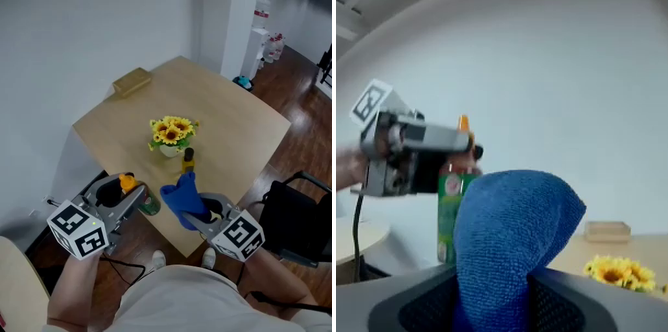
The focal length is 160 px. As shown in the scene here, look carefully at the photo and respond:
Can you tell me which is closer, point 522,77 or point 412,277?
point 412,277

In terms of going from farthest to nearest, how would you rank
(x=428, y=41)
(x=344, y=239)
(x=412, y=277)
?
(x=428, y=41)
(x=344, y=239)
(x=412, y=277)

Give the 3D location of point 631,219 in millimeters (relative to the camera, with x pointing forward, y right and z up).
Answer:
(781, 740, -285)

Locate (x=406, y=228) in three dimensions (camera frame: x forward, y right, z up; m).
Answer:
(1.157, -0.773, -0.495)

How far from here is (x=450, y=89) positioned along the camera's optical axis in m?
1.037

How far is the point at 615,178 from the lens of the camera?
0.817m

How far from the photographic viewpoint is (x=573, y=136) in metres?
0.875

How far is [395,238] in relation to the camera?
47.12 inches

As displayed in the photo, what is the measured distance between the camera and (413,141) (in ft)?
0.572

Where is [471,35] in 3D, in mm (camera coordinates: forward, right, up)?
(1008, -201, 919)

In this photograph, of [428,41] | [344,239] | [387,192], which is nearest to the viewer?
[387,192]

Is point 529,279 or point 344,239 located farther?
point 344,239

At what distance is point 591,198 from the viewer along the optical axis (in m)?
0.846

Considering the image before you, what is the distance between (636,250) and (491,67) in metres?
1.279

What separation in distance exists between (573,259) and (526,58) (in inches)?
43.17

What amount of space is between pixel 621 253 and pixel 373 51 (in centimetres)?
250.5

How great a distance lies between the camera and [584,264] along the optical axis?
0.559m

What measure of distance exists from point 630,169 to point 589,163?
0.238 m

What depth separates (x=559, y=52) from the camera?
88.3cm

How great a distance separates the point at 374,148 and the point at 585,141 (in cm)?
92.4

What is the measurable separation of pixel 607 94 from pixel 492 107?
0.664 metres

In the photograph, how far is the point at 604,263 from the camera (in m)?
0.332

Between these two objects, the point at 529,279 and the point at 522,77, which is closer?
the point at 529,279
